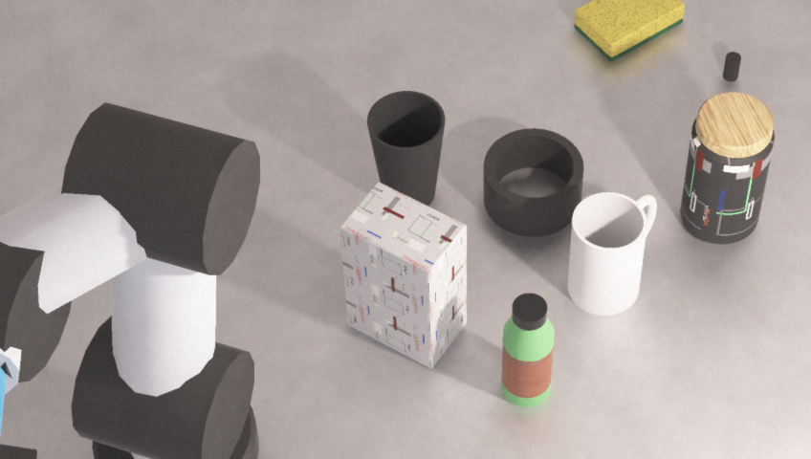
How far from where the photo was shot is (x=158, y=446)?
59.57 inches

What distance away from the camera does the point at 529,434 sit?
163.1cm

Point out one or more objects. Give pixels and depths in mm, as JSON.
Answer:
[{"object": "bottle", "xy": [527, 352], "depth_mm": 1580}, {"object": "cup", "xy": [407, 129], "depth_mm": 1770}]

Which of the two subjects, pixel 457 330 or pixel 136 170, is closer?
pixel 136 170

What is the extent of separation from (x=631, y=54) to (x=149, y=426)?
0.68 meters

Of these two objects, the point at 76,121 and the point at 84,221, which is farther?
the point at 76,121

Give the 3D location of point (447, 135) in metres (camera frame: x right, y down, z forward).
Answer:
(0.041, -0.094, 1.845)

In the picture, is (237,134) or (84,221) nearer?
(84,221)

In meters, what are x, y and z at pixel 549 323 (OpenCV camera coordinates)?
(0.123, 0.080, 1.585)

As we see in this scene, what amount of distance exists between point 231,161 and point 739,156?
0.50 m

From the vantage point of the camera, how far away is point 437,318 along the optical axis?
1.63 meters

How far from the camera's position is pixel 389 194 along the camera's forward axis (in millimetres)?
1611

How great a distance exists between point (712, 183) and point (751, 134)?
6.0cm

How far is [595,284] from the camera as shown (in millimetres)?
1672

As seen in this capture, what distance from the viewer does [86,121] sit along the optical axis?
1.40 m

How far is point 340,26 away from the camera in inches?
76.39

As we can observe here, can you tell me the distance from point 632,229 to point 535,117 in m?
0.22

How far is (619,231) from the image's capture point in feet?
5.59
